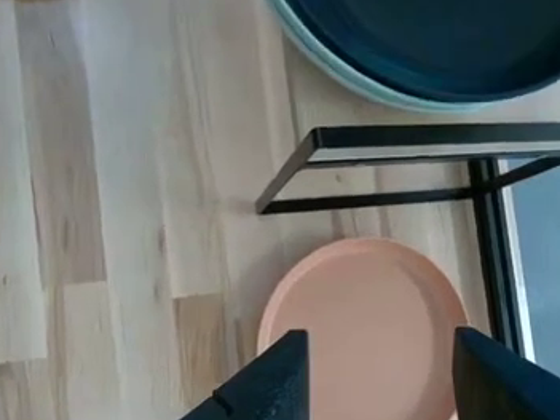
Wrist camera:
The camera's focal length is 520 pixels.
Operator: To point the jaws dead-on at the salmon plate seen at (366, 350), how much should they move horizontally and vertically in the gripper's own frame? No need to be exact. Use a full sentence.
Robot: The alignment correction needed for the salmon plate seen at (366, 350) in the gripper's own frame is 0.01 m right and 0.17 m down.
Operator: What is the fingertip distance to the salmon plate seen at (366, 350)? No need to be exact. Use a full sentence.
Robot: The gap from the gripper tips to the salmon plate is around 0.33 m.
